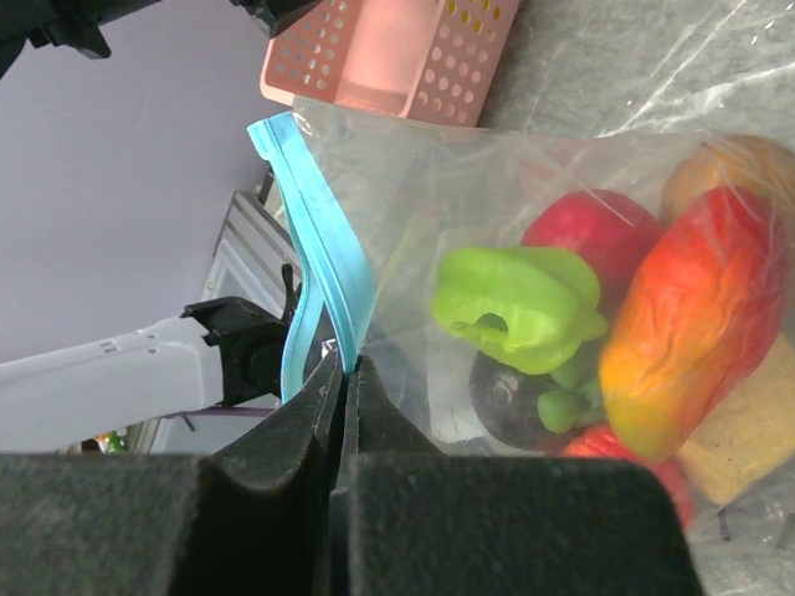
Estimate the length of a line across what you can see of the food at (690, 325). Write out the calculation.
Actual size ≈ 10.9 cm
Endpoints: (612, 427), (775, 216)
Apparent size = √((775 − 612)² + (427 − 216)²) = 267 px
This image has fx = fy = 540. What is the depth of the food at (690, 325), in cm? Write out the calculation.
Depth = focal length × actual size ÷ apparent size = 540 × 10.9 ÷ 267 = 22.0 cm
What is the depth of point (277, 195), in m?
0.627
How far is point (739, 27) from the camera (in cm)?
29.2
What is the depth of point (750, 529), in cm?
26.9
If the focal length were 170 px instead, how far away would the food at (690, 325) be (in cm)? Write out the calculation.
Depth = focal length × actual size ÷ apparent size = 170 × 10.9 ÷ 267 = 6.9 cm
